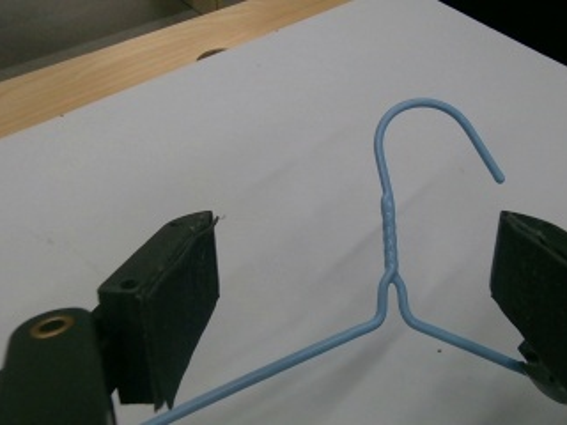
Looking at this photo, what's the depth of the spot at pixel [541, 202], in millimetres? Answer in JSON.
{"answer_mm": 248}
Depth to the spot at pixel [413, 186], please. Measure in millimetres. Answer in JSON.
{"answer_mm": 254}
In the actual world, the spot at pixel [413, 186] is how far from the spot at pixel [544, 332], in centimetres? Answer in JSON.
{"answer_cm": 18.4}
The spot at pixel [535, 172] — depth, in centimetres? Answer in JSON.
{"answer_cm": 26.4}
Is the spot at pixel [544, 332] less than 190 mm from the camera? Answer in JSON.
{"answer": true}
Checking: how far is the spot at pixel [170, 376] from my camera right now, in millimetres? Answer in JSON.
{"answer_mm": 74}
